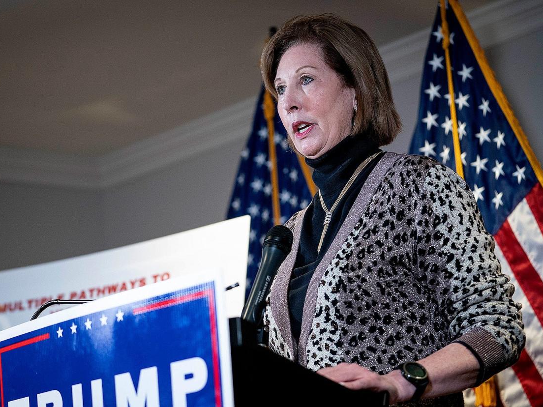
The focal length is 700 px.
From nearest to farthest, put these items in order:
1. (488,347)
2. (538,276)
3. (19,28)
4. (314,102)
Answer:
(488,347) < (314,102) < (538,276) < (19,28)

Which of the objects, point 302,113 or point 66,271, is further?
point 66,271

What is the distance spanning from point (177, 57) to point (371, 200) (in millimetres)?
3047

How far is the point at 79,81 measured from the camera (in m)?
4.39

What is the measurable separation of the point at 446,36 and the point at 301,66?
2.20 m

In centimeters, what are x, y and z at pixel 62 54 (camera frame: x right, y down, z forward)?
(-120, -86, 404)

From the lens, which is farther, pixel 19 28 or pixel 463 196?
pixel 19 28

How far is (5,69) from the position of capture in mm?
4136

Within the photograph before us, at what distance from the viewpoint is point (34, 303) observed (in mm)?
4000

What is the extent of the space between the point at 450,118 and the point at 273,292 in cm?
230

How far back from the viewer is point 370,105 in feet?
5.18

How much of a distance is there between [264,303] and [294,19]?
35.2 inches

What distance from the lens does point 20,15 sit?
3.59m

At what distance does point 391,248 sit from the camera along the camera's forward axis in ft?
4.22

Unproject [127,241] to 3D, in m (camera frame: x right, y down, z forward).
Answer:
(-1.19, 0.31, 5.78)

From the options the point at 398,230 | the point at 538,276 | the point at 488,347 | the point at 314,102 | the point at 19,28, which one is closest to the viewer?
the point at 488,347

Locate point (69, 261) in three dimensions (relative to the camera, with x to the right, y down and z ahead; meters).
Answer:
(-1.17, 0.34, 4.04)

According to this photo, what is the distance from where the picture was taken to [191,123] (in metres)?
5.22

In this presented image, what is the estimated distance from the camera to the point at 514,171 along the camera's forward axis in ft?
10.7

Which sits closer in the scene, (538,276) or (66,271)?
(538,276)

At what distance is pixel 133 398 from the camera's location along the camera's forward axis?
0.91 metres

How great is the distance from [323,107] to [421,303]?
0.51 metres

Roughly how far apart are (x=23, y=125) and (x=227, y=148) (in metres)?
1.46
